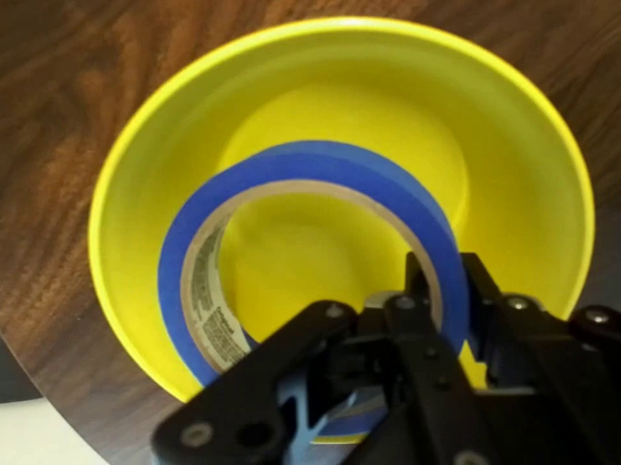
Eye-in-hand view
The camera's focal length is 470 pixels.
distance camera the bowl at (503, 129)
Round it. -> It's about 7in away.
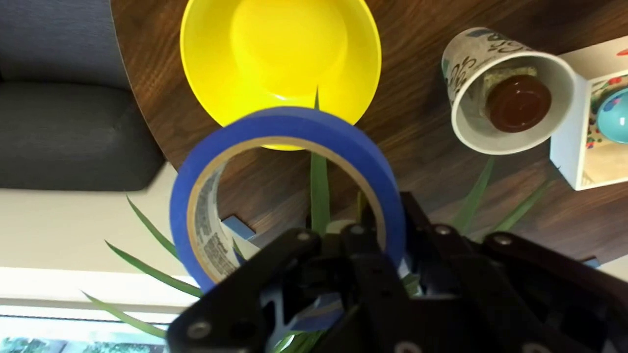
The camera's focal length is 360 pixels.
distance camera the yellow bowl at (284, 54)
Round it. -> It's about 15in away.
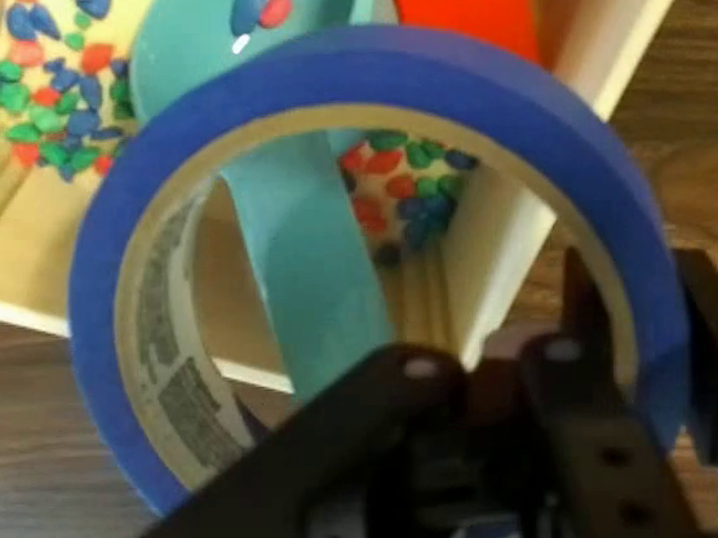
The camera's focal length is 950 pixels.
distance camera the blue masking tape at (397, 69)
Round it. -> It's about 5in away.
